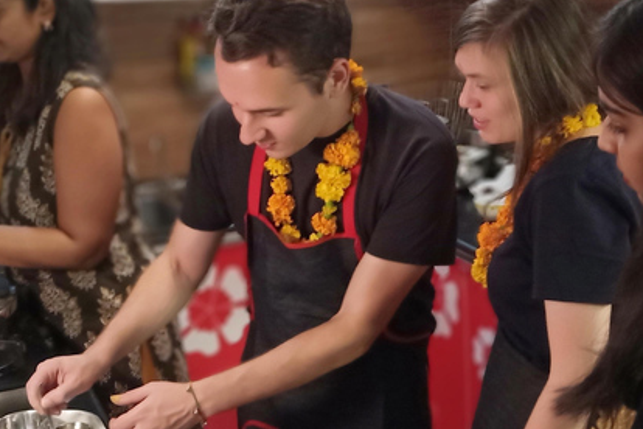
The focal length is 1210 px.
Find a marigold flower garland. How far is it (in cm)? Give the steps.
Location: (539, 159)
Opposite edges: (471, 275), (587, 104)
Size in the image = √((587 − 471)² + (275 − 104)²) = 207 px
Real size ≈ 33.6 cm
Distance = focal length × real size / size in the image = 1210 × 33.6 / 207 = 196.4 cm
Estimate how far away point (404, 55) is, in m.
2.200
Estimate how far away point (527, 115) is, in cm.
197.4
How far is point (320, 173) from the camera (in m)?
2.107
